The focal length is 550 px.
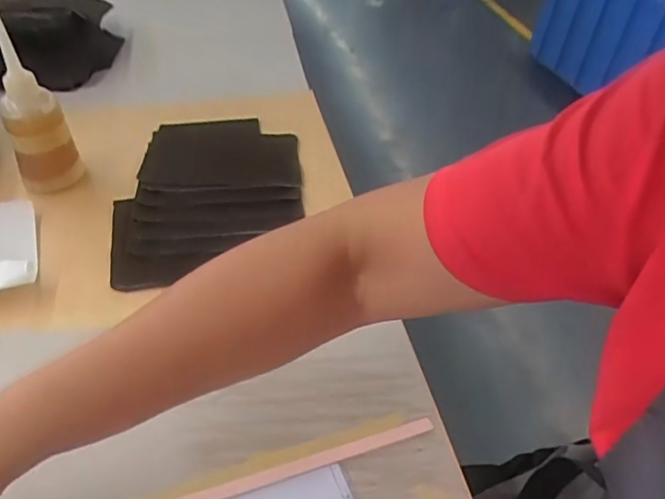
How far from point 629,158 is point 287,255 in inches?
6.69

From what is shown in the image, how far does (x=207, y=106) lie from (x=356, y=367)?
40.5 cm

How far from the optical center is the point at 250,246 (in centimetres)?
31.8

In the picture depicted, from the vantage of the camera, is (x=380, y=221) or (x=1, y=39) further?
(x=1, y=39)

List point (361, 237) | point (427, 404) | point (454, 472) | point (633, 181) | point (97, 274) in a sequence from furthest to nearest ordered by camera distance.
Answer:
point (97, 274) > point (427, 404) > point (454, 472) > point (361, 237) > point (633, 181)

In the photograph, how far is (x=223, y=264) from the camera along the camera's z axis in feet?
0.988

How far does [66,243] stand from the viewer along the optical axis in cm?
53.1

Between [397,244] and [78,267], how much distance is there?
332 mm

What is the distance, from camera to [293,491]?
13.57 inches

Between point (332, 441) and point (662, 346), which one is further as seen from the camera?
point (332, 441)

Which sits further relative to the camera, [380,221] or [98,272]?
[98,272]

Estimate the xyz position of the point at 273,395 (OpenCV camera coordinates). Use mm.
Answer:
(-45, 110, 400)

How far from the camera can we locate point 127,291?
474mm

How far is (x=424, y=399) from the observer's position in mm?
404

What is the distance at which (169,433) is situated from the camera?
374 mm

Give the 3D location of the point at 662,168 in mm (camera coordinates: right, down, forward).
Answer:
(134, -32, 241)

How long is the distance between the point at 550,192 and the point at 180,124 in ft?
1.640

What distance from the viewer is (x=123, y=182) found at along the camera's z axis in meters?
0.605

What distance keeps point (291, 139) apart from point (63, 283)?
31.9 cm

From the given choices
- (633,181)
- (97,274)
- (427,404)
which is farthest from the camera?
(97,274)

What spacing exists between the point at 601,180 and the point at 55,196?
1.695 ft

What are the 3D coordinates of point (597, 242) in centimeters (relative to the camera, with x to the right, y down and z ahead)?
(12.0, -0.2, 26.3)

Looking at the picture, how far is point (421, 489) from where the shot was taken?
354mm
